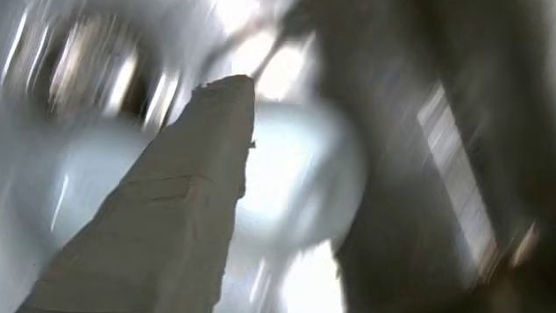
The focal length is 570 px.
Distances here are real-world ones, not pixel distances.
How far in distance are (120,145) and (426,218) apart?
24.1 centimetres

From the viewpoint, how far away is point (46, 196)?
461 millimetres

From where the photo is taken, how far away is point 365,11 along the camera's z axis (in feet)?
1.370

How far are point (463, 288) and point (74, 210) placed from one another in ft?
1.017

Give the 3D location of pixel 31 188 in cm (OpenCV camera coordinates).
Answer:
(-18.2, 2.3, 46.1)

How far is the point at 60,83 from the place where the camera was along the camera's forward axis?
44.4 centimetres

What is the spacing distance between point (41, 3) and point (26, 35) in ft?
0.083

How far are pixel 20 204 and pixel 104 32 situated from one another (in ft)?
0.478

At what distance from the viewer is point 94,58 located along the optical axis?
44.0cm

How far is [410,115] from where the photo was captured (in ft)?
1.412

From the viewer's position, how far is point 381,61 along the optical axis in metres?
0.424

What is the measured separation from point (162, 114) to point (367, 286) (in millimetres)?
209

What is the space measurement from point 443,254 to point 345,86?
157mm

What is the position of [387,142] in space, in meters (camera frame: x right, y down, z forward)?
(0.086, -0.011, 0.436)

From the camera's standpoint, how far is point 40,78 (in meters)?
0.445

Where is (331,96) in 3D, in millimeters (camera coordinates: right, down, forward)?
(41, -46, 432)

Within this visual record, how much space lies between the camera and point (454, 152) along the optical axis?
1.415 ft

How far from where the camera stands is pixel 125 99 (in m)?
0.444
